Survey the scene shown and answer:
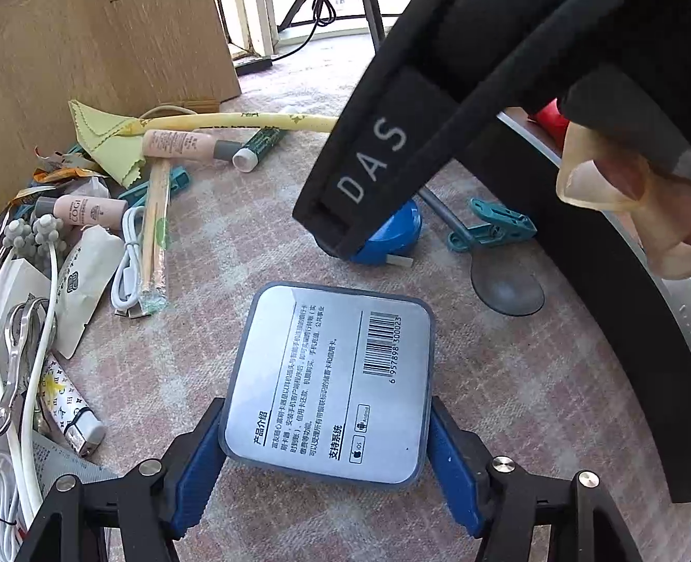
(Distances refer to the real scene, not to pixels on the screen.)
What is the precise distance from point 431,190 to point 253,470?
0.17m

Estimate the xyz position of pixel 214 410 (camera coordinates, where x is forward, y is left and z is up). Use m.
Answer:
(0.096, 0.045, -0.044)

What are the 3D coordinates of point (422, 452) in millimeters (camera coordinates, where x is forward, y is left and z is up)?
(85, -25, -51)

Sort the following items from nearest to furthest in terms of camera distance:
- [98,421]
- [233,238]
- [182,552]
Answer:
1. [182,552]
2. [98,421]
3. [233,238]

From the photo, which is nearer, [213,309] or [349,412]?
[349,412]

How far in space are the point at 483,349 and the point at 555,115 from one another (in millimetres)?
218

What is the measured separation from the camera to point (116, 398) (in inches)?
4.59

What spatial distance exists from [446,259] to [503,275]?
3.2cm

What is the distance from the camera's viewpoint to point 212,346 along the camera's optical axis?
132 mm

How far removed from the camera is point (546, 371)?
125 mm

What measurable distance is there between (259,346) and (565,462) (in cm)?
14.4

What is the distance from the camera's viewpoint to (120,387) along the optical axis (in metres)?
0.12

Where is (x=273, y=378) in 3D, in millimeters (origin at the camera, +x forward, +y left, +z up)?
(99, 24, -32)

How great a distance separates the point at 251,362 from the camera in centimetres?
10.3

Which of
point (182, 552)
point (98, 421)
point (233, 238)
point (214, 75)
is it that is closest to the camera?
point (182, 552)

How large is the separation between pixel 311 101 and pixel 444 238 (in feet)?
0.58

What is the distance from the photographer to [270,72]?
295 mm

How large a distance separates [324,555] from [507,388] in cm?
10.4

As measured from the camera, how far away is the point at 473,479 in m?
0.07

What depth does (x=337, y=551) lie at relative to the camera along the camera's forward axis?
0.289ft

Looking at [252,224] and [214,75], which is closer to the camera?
[252,224]

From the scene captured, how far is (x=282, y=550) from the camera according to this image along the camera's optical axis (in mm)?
87

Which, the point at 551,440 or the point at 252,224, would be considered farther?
the point at 252,224
